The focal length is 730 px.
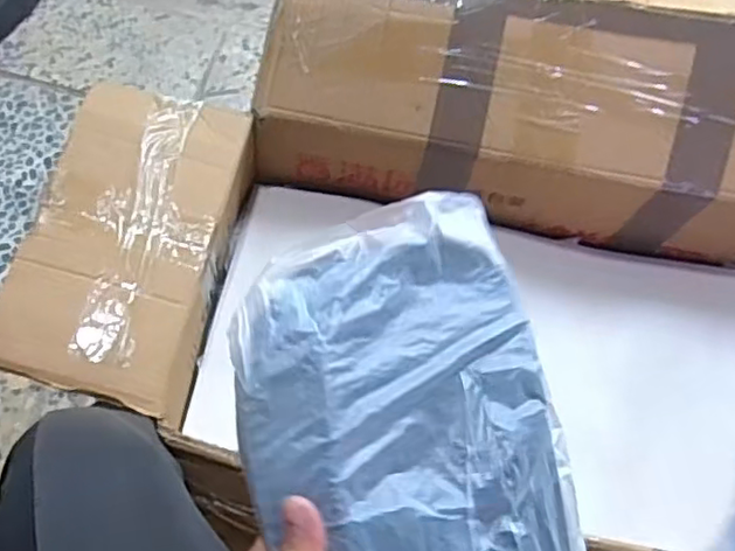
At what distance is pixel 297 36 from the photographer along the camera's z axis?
2.219 ft

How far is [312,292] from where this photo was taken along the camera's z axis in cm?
36.2

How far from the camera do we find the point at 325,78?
26.54 inches

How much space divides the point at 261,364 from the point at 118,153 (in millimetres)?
357

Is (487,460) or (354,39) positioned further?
(354,39)

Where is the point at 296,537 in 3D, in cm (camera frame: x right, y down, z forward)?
(-3.2, 11.4, 31.8)

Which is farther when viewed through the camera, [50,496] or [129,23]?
[129,23]

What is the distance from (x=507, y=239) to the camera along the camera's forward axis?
0.756 metres

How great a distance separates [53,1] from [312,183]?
0.659m

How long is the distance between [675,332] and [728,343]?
43 millimetres

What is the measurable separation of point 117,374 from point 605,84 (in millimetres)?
485

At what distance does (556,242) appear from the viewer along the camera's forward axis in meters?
0.770

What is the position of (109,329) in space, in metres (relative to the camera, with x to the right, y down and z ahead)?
(-0.208, 0.044, 0.565)

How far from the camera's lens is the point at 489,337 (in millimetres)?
373

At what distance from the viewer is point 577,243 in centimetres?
77.3

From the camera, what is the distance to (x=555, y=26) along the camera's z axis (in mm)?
673

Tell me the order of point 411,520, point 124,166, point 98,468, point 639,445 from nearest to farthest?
point 411,520 → point 98,468 → point 124,166 → point 639,445

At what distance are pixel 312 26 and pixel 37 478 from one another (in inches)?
18.19

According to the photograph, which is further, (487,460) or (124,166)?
(124,166)

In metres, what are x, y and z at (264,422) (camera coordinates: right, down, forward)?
(-0.049, 0.068, 0.338)

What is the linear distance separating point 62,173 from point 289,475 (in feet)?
1.304

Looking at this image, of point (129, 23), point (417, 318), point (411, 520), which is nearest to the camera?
point (411, 520)

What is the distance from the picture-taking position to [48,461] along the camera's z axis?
1.338 feet
